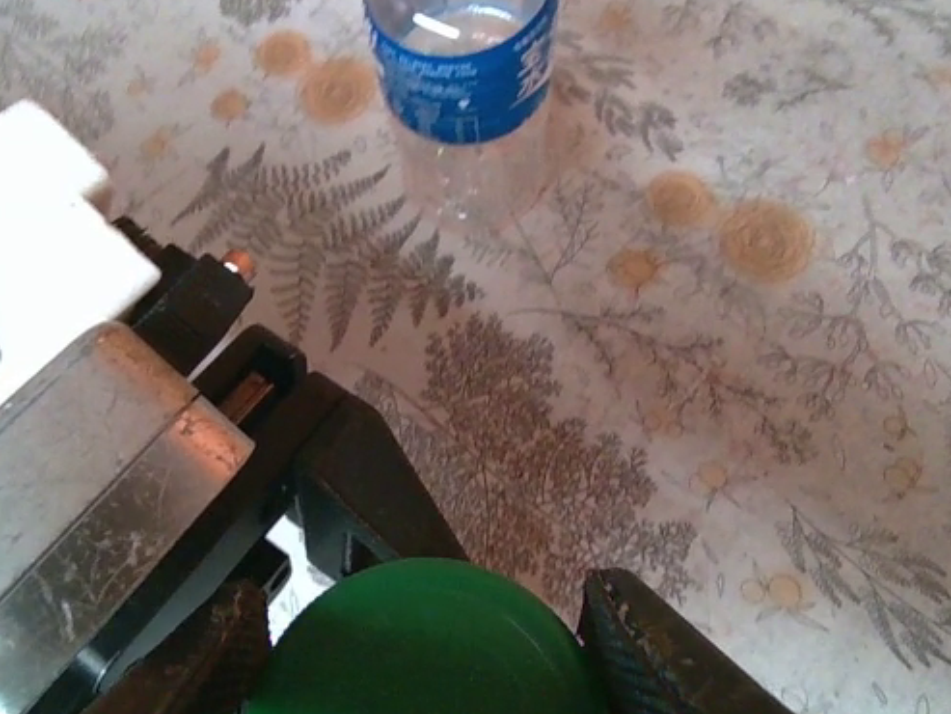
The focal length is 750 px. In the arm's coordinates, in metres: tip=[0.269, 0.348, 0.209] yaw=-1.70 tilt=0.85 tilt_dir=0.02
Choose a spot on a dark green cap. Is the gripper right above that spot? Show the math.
Dark green cap: at (427, 693)
Where the gripper would land: (425, 615)
Error right in the image ≈ 0.003 m
Error up in the image ≈ -0.009 m
Image right, in the arm's axes = (cos(yaw), sin(yaw)) = (cos(-1.70), sin(-1.70)) = (-0.129, -0.992)
Image up, in the arm's axes = (-sin(yaw), cos(yaw)) = (0.992, -0.129)
Move = error right × image right + error up × image up = 0.003 × (-0.129, -0.992) + (-0.009) × (0.992, -0.129) = (-0.009, -0.002) m
Target = tip + move = (0.269, 0.348) + (-0.009, -0.002) = (0.260, 0.346) m
Distance to move = √((-0.009)² + (-0.002)²) = 0.009 m
Lined up (within 0.02 m)? 0.009 < 0.02, so yes
